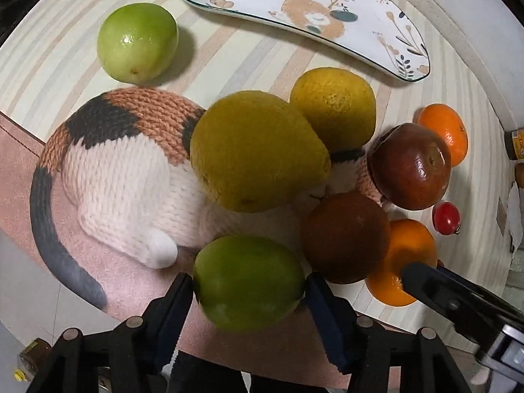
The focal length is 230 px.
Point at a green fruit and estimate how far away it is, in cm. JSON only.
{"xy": [249, 279], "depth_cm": 9.9}
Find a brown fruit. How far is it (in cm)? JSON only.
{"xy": [345, 232], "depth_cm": 11.0}
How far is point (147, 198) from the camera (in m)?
0.137
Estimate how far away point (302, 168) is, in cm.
9.3
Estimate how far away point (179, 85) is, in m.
0.137
